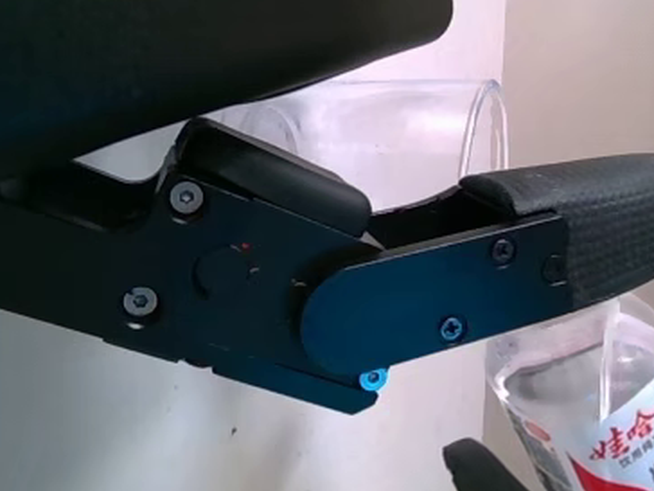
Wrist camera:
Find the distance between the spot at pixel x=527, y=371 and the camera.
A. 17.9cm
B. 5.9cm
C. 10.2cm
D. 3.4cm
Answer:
A
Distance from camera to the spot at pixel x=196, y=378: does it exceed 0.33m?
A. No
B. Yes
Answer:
A
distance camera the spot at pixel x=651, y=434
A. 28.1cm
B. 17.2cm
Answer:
B
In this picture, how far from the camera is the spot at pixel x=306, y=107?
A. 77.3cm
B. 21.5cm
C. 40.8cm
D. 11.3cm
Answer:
B
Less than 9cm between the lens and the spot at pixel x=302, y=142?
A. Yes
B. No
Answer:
B
